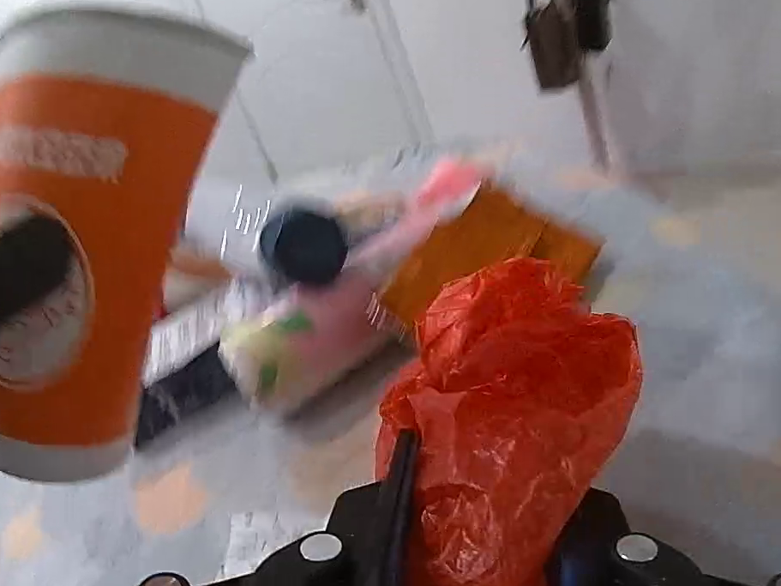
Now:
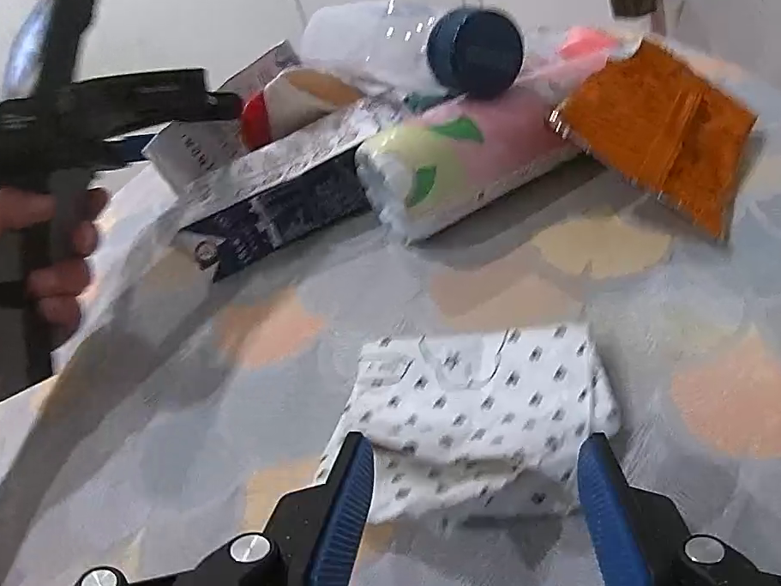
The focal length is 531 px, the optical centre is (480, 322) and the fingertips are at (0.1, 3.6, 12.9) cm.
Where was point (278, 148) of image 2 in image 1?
[171, 326]
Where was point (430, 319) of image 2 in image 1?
[289, 494]
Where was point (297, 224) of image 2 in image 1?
[191, 398]
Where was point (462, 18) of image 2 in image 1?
[281, 224]
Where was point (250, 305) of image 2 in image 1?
[158, 475]
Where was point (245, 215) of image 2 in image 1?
[147, 393]
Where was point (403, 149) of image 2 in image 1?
[250, 345]
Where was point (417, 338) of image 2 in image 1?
[274, 513]
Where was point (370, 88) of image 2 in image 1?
[235, 271]
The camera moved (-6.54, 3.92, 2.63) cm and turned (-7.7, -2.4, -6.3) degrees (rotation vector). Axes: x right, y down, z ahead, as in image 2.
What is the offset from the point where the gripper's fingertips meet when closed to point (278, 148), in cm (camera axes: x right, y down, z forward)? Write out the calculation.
In image 1: (171, 326)
Lens distortion: too large to triangulate
Estimated depth ≈ 26.4 cm
Right of the camera ≈ -11.1 cm
Down from the camera ≈ -9.5 cm
Offset = (right, down, depth) − fingertips = (-11.1, -9.5, 26.4) − (0.1, 3.6, 12.9) = (-11.2, -13.1, 13.5) cm
Between the fingers? no
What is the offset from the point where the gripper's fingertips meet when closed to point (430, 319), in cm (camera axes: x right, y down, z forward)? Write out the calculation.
In image 1: (289, 494)
Lens distortion: too large to triangulate
Estimated depth ≈ 20.5 cm
Right of the camera = (x − centre x) × depth ÷ focal length = (430 − 480) × 20.5 ÷ 531 = -1.9 cm
Down from the camera = (y − centre y) × depth ÷ focal length = (319 − 322) × 20.5 ÷ 531 = -0.1 cm
Offset = (right, down, depth) − fingertips = (-1.9, -0.1, 20.5) − (0.1, 3.6, 12.9) = (-2.0, -3.7, 7.6) cm
Between the fingers? no
